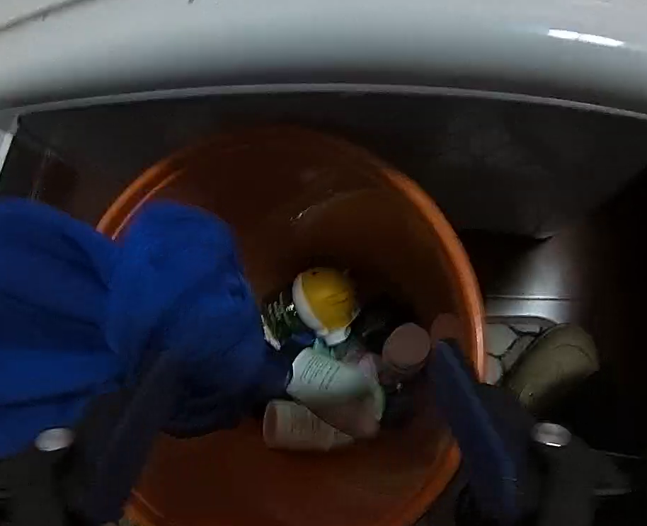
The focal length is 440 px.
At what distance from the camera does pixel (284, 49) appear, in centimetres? Somewhere near 14.8 cm.
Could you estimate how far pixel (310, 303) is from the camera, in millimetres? Close to 397 mm.
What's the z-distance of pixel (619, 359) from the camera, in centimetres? 39.7 cm.
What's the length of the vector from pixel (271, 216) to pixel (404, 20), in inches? My estimate is 8.4 in.
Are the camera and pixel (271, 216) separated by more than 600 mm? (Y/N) N
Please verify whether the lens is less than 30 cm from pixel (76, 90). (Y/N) Y
